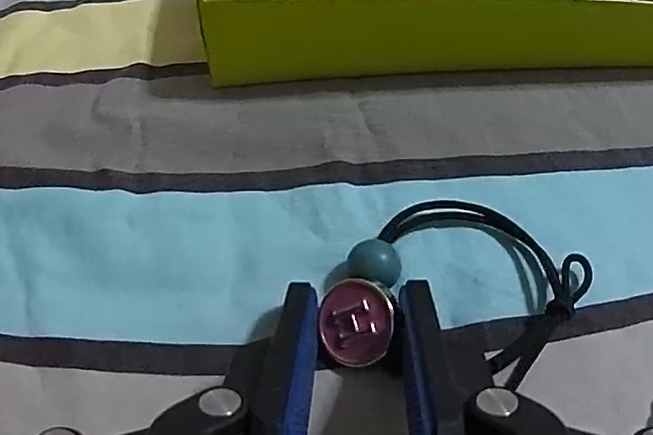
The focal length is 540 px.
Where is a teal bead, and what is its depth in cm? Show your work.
Location: (374, 258)
Edges: (350, 252), (400, 269)
Span in the image = sqrt((400 - 350)**2 + (269 - 252)**2) = 53 px
True span ~ 1.3 cm
Depth = focal length * true span / span in the image = 540 * 1.3 / 53 = 13.2 cm
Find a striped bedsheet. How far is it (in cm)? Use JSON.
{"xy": [43, 227], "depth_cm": 13.5}
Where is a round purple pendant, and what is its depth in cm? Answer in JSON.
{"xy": [355, 309], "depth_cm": 11.3}
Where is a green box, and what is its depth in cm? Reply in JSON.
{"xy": [257, 36], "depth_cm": 15.9}
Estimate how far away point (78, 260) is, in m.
0.129
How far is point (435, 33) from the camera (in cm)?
16.6
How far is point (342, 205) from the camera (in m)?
0.146
